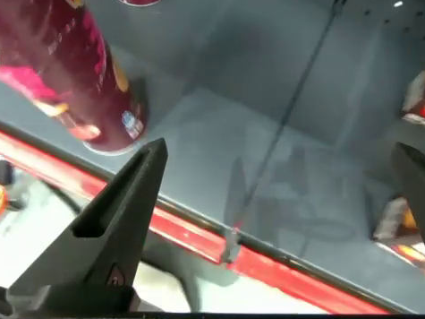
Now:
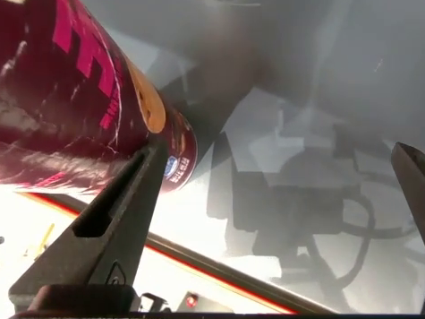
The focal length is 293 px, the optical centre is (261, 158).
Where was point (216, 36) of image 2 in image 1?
[122, 26]
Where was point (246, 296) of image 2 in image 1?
hidden
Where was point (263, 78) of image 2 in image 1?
[151, 55]
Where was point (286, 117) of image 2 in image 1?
[163, 81]
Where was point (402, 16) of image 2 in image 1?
[253, 25]
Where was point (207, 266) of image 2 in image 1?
[90, 173]
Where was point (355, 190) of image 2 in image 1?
[203, 130]
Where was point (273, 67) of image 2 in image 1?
[159, 49]
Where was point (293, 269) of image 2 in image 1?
hidden
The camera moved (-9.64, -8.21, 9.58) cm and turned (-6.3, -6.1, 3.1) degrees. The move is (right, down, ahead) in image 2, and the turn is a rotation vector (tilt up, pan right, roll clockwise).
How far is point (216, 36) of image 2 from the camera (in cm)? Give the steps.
Match in image 1: (122, 26)
Lens distortion: small
With the camera's turn undone = (122, 26) rotated by (6.3, 6.1, -3.1) degrees = (144, -1)
Parallax in x = 144 − 216 = -72 px
Pixels from centre = 144 − 261 = -117 px
Depth = (focal length × move right − pixels from centre × move ahead) / parallax = (293 × (-9.64) − (-117) × 9.58) / (-72) = (-2824.52 − (-1120.86)) / (-72) = -1703.66 / (-72) = 23.7 cm
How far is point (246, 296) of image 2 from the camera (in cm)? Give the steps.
Match in image 1: hidden, so can't triangulate
Estimated depth ≈ 19.2 cm
